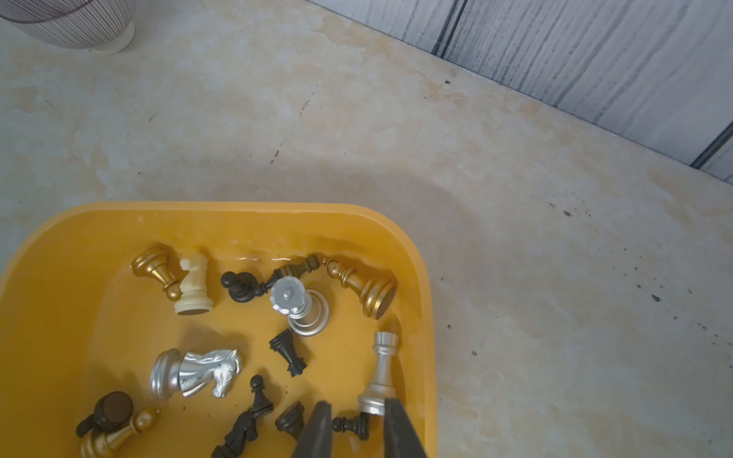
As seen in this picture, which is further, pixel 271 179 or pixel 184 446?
pixel 271 179

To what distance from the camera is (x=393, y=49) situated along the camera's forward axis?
0.299m

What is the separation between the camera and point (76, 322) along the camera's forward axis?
202 millimetres

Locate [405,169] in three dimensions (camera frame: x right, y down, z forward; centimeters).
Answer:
(3.3, -4.6, 26.0)

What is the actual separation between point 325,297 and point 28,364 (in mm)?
179

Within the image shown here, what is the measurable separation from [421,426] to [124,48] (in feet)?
1.340

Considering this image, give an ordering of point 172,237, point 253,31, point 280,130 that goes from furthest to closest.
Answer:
point 253,31 > point 280,130 > point 172,237

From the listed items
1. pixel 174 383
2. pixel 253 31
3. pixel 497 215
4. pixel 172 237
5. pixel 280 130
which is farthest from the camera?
pixel 253 31

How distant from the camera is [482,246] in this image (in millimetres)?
239

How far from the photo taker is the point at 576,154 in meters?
0.263

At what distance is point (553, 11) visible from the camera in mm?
243

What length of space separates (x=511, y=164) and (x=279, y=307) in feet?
0.708

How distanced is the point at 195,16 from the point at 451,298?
0.363 m

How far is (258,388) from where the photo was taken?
205 millimetres

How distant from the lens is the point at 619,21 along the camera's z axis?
0.227 meters

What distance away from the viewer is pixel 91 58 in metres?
0.301

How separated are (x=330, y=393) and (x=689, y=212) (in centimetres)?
30.6

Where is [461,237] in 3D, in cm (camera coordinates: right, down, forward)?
(7.4, 0.7, 24.2)

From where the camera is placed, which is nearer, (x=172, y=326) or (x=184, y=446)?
(x=184, y=446)

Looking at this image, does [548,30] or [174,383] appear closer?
[174,383]

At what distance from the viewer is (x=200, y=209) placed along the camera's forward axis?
184mm

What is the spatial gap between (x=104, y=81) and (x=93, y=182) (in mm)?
103

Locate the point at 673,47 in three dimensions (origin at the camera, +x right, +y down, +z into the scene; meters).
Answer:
(0.217, -0.120, 0.221)
